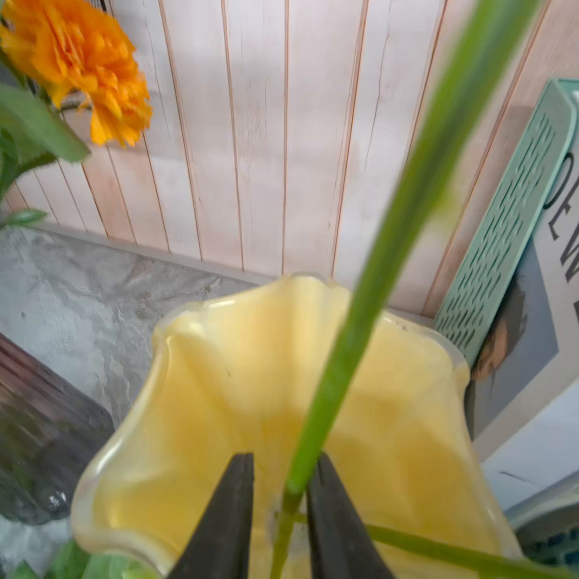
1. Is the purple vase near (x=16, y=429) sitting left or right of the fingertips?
left
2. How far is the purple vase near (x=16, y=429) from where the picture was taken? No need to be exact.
approx. 0.22 m
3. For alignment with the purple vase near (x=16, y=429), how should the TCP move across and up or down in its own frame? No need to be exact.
left by 0.18 m and down by 0.09 m
